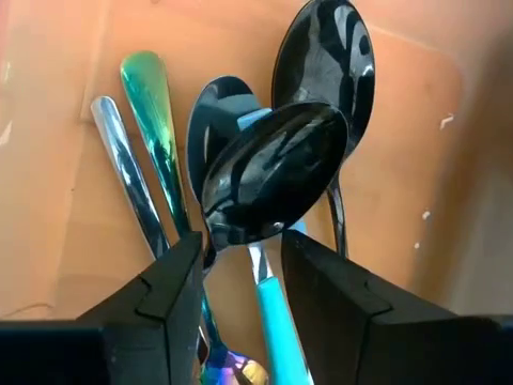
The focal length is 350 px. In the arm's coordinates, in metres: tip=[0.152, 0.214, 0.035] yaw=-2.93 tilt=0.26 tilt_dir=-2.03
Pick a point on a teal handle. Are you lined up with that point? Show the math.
Teal handle: at (288, 365)
Where the gripper would land: (235, 234)
Error right in the image ≈ 0.028 m
Error up in the image ≈ -0.065 m
Image right, in the arm's axes = (cos(yaw), sin(yaw)) = (cos(-2.93), sin(-2.93)) = (-0.978, -0.210)
Image up, in the arm's axes = (-sin(yaw), cos(yaw)) = (0.210, -0.978)
Move = error right × image right + error up × image up = 0.028 × (-0.978, -0.210) + (-0.065) × (0.210, -0.978) = (-0.041, 0.058) m
Target = tip + move = (0.152, 0.214) + (-0.041, 0.058) = (0.111, 0.272) m
Length of the move = √((-0.041)² + 0.058²) = 0.071 m
Lined up (within 0.02 m)? 0.071 ≥ 0.02, so no
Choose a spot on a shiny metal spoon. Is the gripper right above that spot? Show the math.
Shiny metal spoon: at (231, 368)
Where the gripper would land: (235, 234)
Error right in the image ≈ 0.003 m
Error up in the image ≈ -0.066 m
Image right, in the arm's axes = (cos(yaw), sin(yaw)) = (cos(-2.93), sin(-2.93)) = (-0.978, -0.210)
Image up, in the arm's axes = (-sin(yaw), cos(yaw)) = (0.210, -0.978)
Move = error right × image right + error up × image up = 0.003 × (-0.978, -0.210) + (-0.066) × (0.210, -0.978) = (-0.017, 0.064) m
Target = tip + move = (0.152, 0.214) + (-0.017, 0.064) = (0.135, 0.278) m
Length of the move = √((-0.017)² + 0.064²) = 0.066 m
Lined up (within 0.02 m)? 0.066 ≥ 0.02, so no
